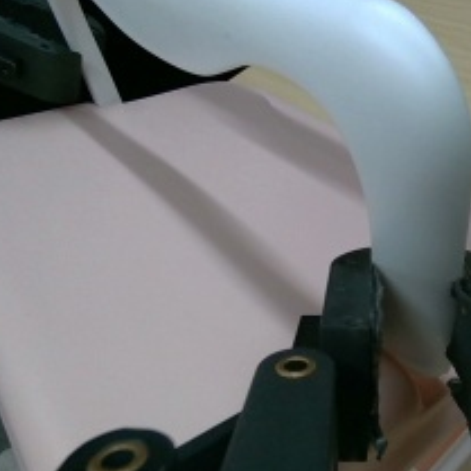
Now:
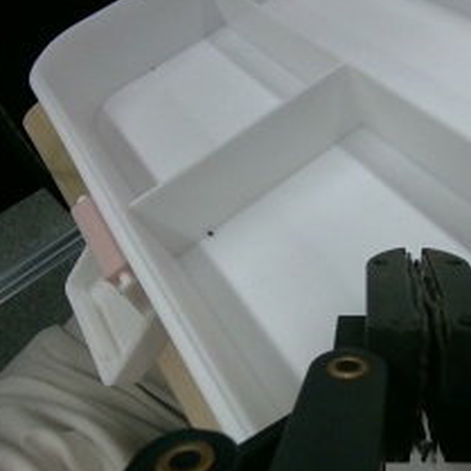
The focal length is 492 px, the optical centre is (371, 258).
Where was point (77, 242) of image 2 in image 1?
hidden
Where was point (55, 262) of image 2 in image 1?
hidden
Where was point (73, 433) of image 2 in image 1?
out of view
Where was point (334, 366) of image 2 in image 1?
on the gripper
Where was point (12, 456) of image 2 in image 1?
out of view
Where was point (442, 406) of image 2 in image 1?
on the gripper
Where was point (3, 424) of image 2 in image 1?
out of view
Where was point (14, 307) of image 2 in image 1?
out of view
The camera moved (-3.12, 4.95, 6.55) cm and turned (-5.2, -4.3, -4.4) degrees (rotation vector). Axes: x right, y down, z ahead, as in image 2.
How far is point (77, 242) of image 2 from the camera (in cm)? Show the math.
Match in image 1: hidden, so can't triangulate
Estimated depth ≈ 121.8 cm
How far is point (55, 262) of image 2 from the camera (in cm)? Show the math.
Match in image 1: hidden, so can't triangulate
Estimated depth ≈ 120.0 cm
